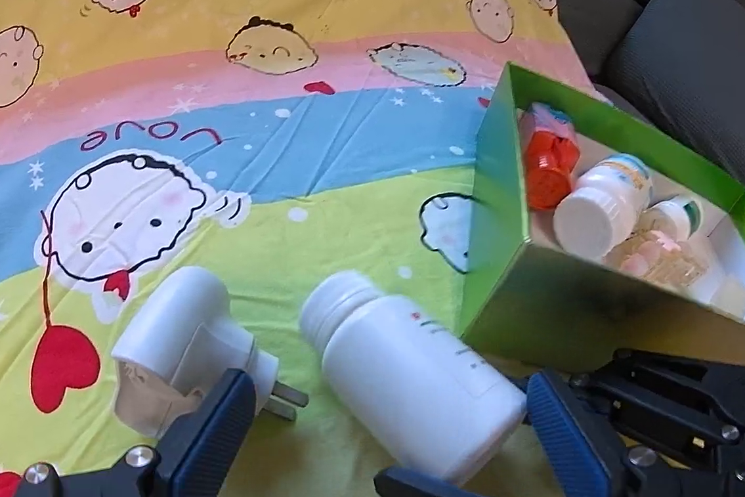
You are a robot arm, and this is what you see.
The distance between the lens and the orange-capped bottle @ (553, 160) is 23.6 cm.
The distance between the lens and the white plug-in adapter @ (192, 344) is 11.0 cm.
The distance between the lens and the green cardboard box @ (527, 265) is 13.7 cm.
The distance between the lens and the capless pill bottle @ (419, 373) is 11.9 cm.
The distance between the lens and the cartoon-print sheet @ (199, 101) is 27.0 cm.
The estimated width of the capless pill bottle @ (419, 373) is 4.2 cm.
